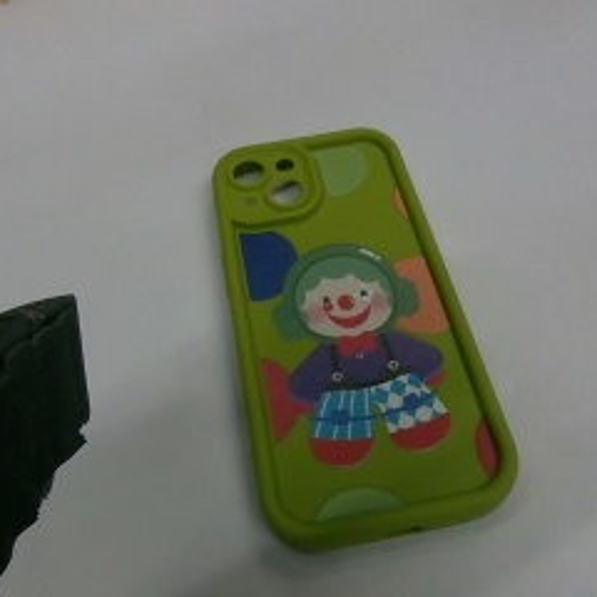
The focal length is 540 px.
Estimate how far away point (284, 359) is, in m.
0.174
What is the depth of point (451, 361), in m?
0.171
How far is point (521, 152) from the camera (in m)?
0.228
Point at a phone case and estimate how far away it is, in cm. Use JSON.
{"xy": [384, 441], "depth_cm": 16.0}
